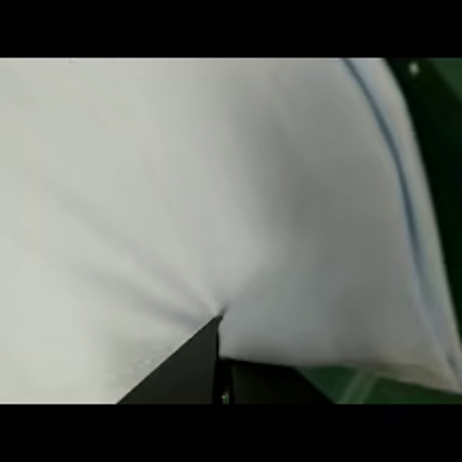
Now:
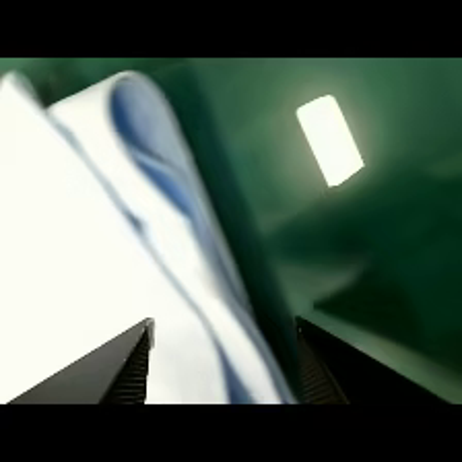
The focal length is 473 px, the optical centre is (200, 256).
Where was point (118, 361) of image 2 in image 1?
on the gripper
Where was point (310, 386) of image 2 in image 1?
on the gripper
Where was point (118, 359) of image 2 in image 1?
on the gripper
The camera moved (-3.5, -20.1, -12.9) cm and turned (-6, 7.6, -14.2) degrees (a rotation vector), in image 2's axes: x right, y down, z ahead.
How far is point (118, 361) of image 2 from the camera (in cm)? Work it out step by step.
In image 1: it moves with the camera, so can't triangulate
Depth ≈ 15.5 cm
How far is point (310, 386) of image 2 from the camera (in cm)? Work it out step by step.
In image 1: it moves with the camera, so can't triangulate
Depth ≈ 17.7 cm
